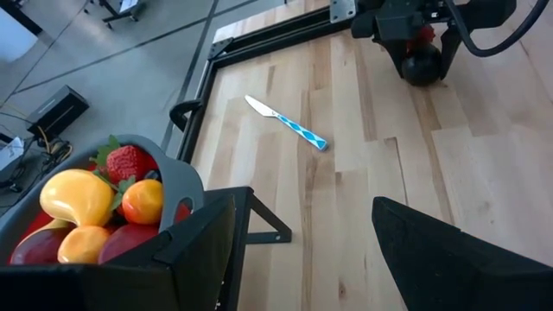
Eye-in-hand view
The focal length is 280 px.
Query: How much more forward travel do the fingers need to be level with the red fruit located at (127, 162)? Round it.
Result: 0.11 metres
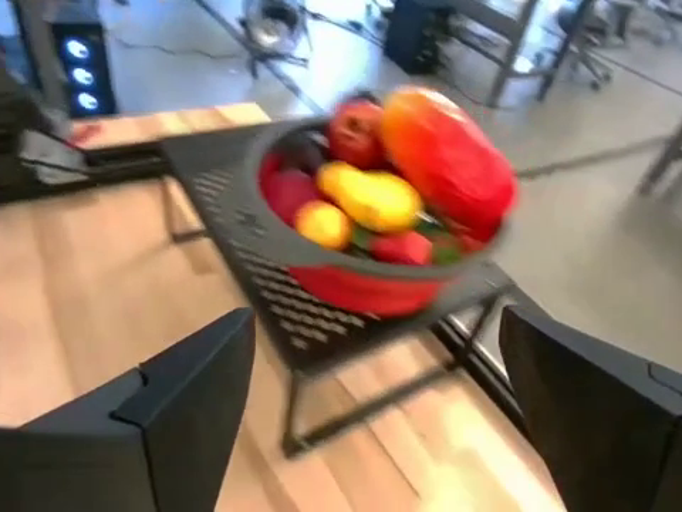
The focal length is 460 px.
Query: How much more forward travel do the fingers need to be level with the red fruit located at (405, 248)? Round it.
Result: 0.17 metres
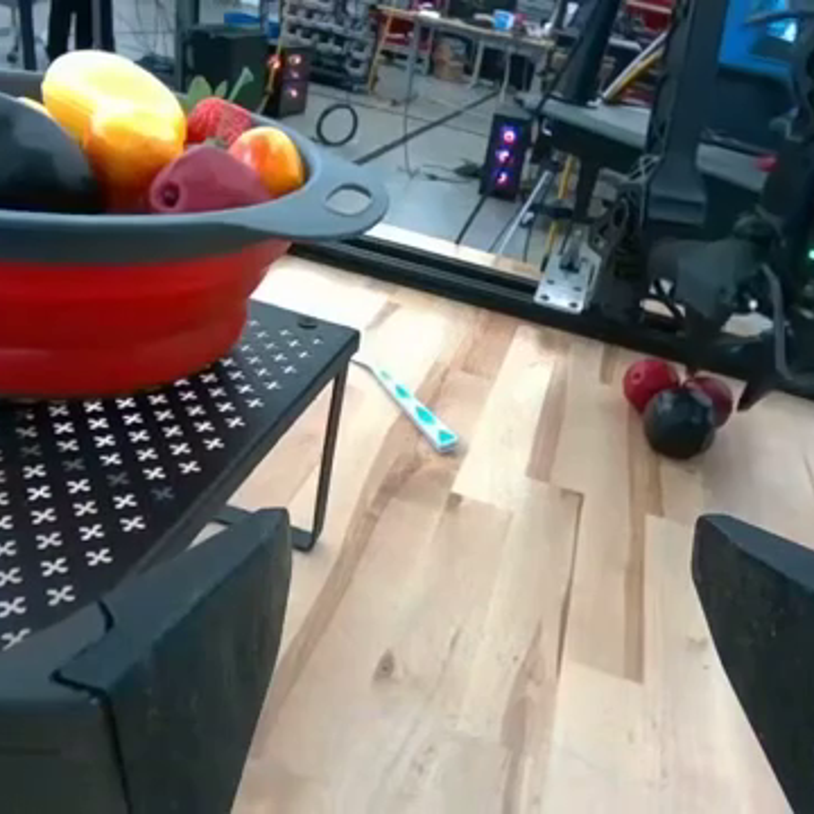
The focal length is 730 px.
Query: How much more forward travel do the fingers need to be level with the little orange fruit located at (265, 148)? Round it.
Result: 0.16 metres
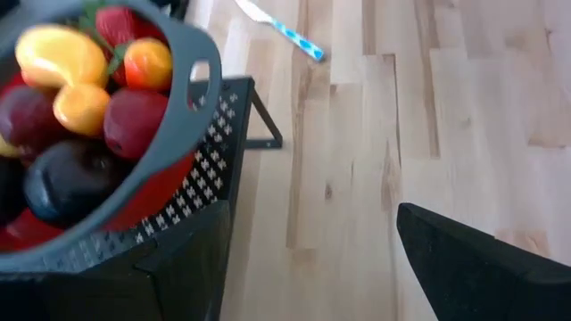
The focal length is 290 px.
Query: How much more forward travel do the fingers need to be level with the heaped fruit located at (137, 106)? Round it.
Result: 0.07 metres
